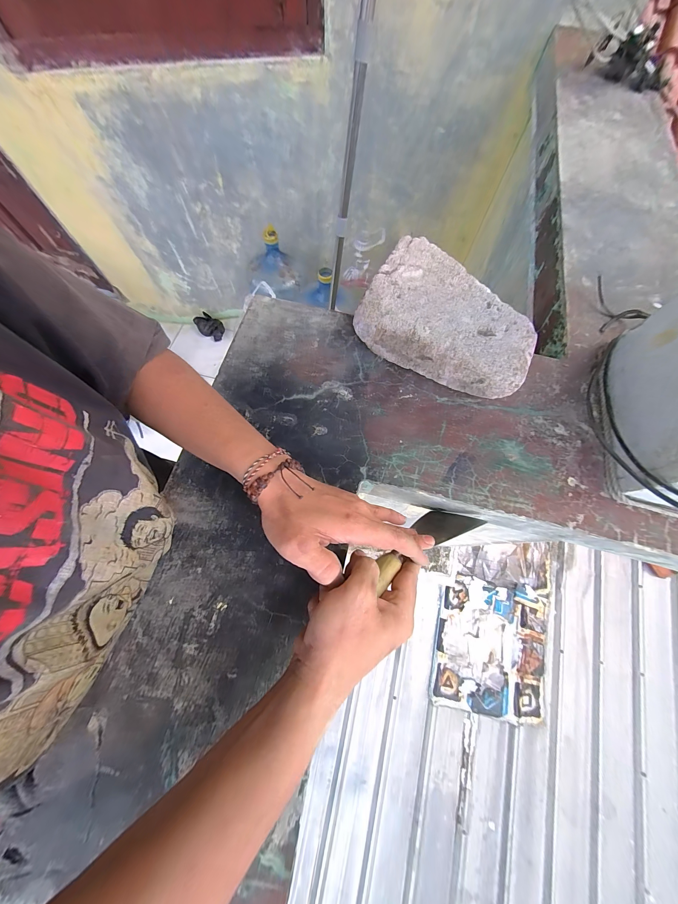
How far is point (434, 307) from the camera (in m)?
0.305
